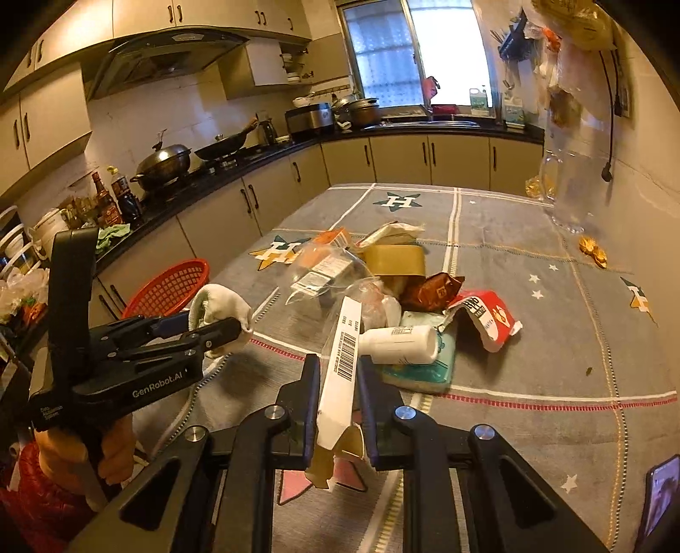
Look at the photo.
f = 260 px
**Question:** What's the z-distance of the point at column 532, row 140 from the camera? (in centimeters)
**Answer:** 93.3 centimeters

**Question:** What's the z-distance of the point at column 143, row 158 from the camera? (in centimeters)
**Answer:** 99.6 centimeters

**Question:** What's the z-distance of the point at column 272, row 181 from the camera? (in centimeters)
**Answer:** 127.7 centimeters

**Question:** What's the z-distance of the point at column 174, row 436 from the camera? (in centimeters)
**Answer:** 19.0 centimeters

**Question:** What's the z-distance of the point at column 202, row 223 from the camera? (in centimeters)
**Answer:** 95.4 centimeters

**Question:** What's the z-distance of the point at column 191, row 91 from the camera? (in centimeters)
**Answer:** 109.3 centimeters

